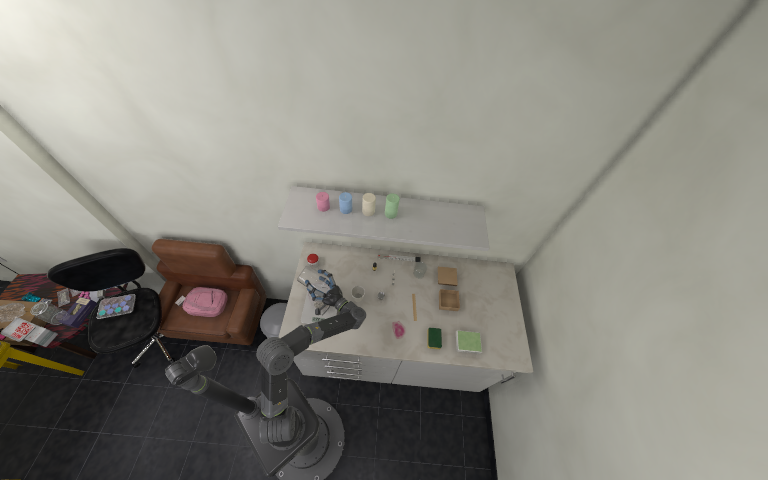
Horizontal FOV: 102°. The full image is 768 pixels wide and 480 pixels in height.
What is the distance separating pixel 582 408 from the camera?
1.25 meters

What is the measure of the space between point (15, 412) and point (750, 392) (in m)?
3.52

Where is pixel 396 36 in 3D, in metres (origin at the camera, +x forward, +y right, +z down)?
(0.913, 0.036, -0.591)

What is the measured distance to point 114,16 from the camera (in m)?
0.93

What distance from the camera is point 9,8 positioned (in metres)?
0.93

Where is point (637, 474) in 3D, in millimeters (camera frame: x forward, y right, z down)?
(973, 784, 725)

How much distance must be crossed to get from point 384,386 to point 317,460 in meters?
0.61

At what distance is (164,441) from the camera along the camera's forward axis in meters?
1.98

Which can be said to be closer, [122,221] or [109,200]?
[109,200]

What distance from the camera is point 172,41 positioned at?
973 mm

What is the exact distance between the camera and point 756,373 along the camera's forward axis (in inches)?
27.66

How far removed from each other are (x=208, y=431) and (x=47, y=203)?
1.59 meters

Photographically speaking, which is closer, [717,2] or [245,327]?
[717,2]

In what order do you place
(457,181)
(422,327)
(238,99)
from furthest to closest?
(422,327)
(457,181)
(238,99)

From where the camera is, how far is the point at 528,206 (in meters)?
1.45

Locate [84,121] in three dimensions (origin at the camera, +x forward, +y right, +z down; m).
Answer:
(1.249, -1.190, -0.471)

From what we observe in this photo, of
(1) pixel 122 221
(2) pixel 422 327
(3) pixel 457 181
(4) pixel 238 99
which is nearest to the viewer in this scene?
(4) pixel 238 99

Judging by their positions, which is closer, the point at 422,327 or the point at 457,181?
the point at 457,181

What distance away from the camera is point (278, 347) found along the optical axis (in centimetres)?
106.9

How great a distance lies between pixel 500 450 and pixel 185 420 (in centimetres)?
201.5

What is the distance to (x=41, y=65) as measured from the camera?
1070mm

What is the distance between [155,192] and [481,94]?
158.1 cm

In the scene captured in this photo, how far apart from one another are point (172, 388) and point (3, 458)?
91.8cm
